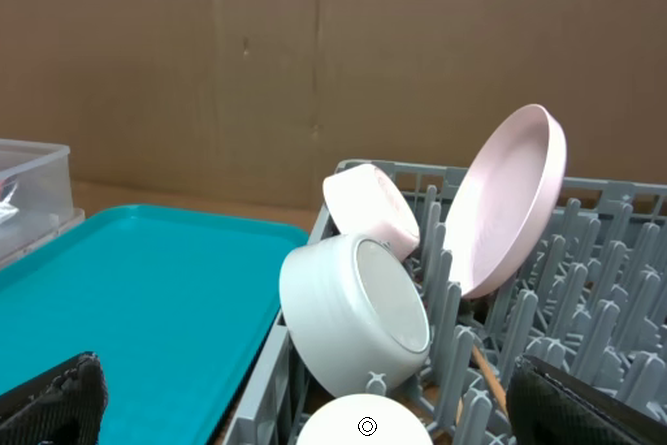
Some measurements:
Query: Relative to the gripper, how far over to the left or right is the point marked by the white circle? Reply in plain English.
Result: For the point marked by the white circle: 26 mm right.
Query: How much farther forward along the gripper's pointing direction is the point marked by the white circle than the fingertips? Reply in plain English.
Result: 52 mm along the approach axis.
